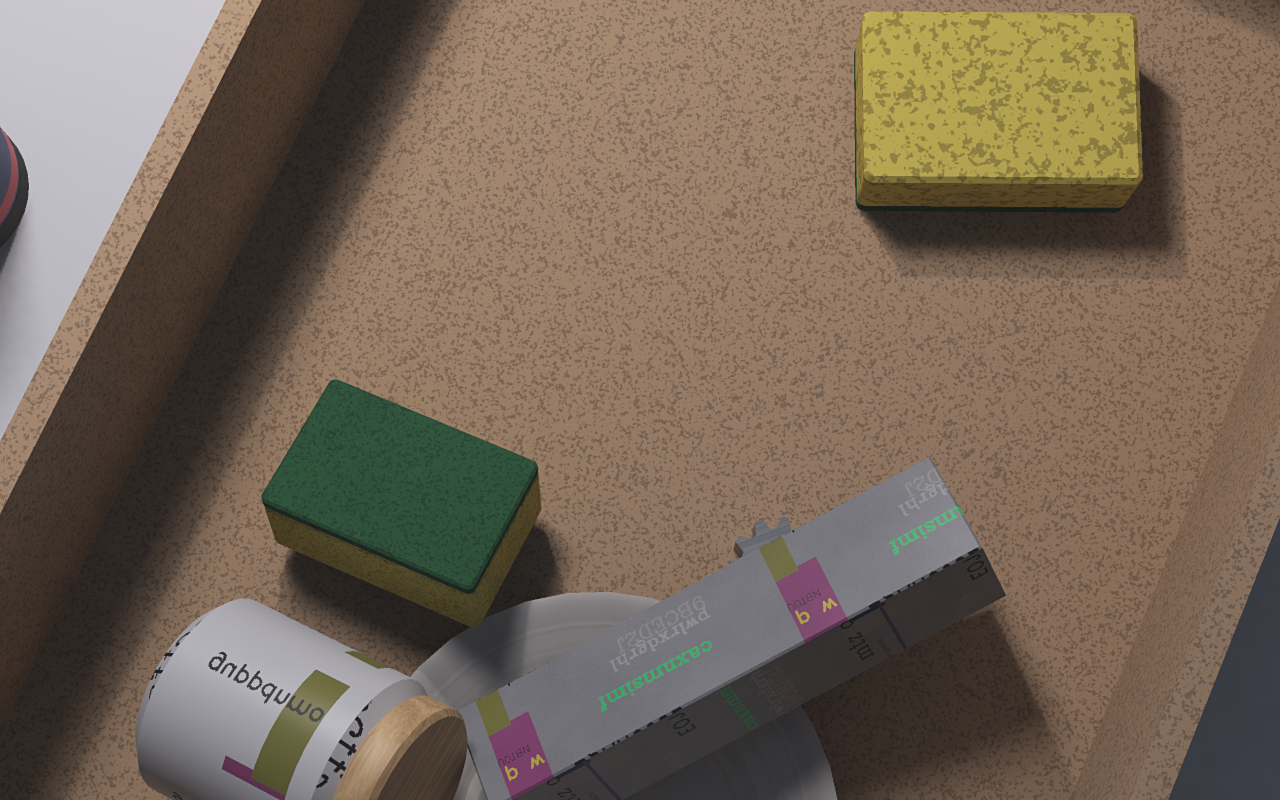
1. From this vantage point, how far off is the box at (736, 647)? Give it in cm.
around 80.0 centimetres
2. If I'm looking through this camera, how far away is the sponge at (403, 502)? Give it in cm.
around 83.0 centimetres
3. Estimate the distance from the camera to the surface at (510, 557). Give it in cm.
around 85.1 centimetres
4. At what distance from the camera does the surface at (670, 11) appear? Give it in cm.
around 92.1 centimetres
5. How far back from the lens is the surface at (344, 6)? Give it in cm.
around 89.9 centimetres
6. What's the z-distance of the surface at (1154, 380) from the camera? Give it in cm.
around 89.0 centimetres
